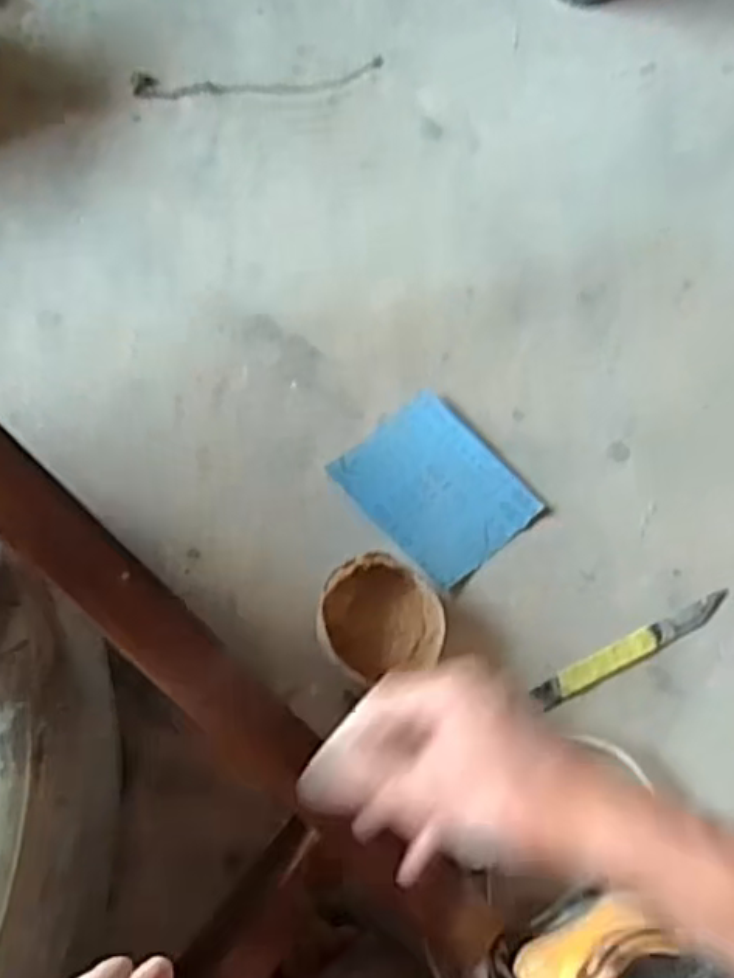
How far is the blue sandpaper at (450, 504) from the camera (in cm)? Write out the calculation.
Edge pixels: (377, 425), (496, 554)
True size across the view: about 14.1 cm
Size in the image = sqrt((496 - 377)^2 + (554 - 425)^2) = 176 px
Focal length: about 920 px
Depth = focal length * true size / size in the image = 920 * 14.1 / 176 = 73.7 cm
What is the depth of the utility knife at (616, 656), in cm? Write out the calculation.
Edge pixels: (533, 700), (726, 597)
True size across the view: about 16.6 cm
Size in the image = sqrt((726 - 533)^2 + (700 - 597)^2) = 219 px
Depth = focal length * true size / size in the image = 920 * 16.6 / 219 = 69.7 cm
